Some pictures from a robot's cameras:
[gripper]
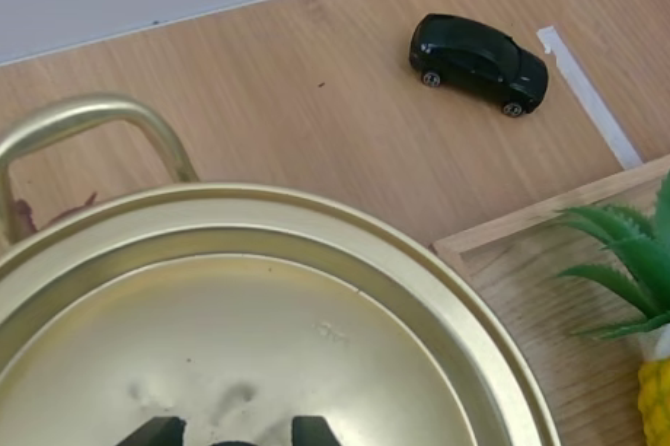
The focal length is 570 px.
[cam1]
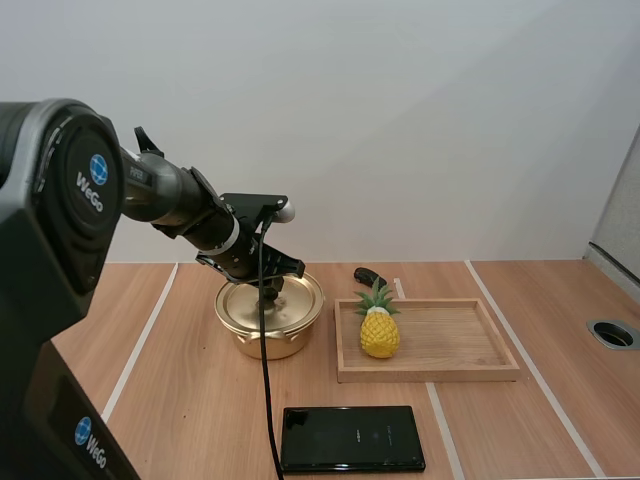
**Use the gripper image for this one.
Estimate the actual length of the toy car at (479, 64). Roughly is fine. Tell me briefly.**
Looks like 68 mm.

